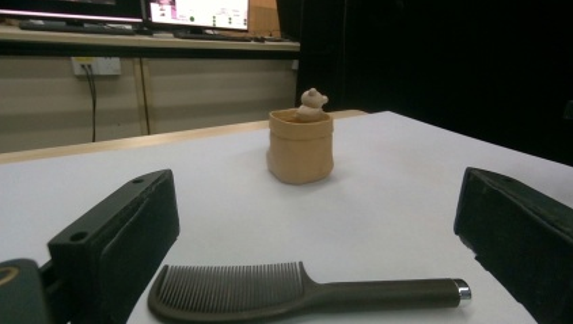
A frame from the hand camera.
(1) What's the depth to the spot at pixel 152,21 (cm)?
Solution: About 153.7 cm.
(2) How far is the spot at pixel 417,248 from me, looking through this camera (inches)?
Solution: 10.7 in, roughly.
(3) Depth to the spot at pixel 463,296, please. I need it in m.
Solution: It's roughly 0.207 m from the lens.
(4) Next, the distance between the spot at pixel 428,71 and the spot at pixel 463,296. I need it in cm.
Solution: My estimate is 120.0 cm.
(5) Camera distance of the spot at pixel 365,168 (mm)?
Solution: 419 mm.
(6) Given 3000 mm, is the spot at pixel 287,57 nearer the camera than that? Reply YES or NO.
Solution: YES
